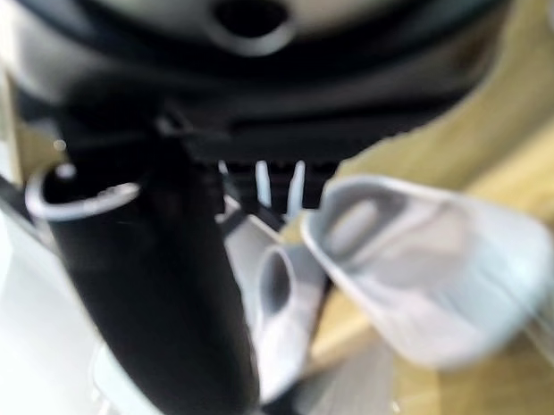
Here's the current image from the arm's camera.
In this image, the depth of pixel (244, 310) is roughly 78 millimeters.
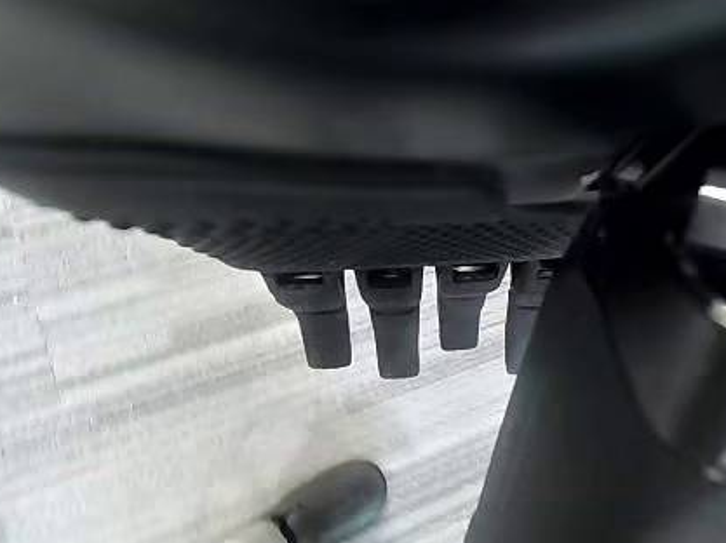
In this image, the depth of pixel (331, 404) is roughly 553 millimeters.
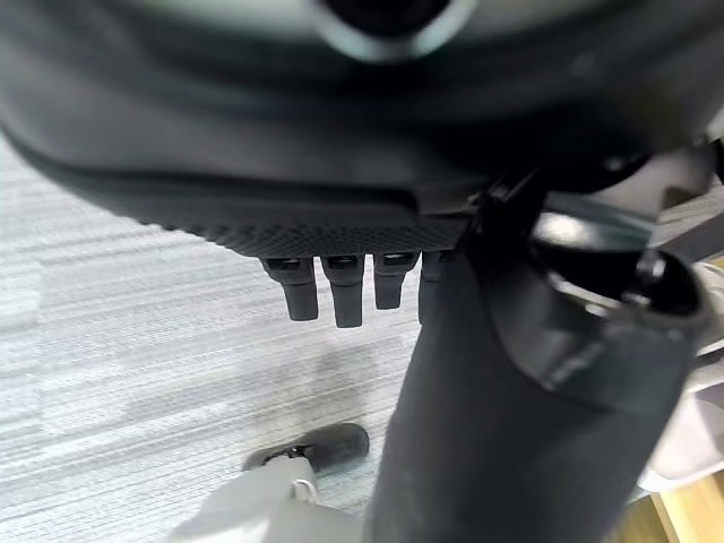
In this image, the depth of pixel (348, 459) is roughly 529 millimeters.
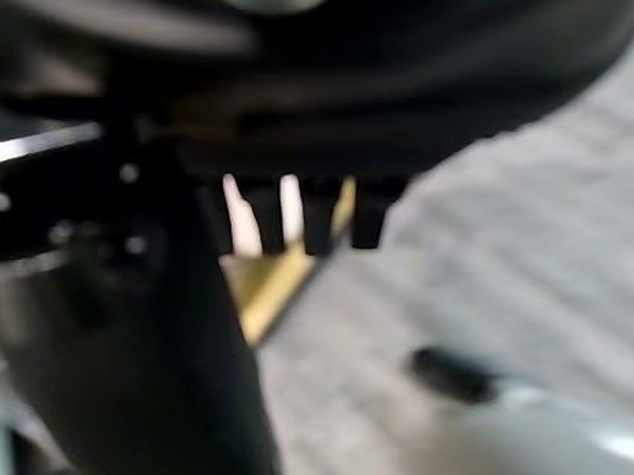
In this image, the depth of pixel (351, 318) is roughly 639 millimeters.
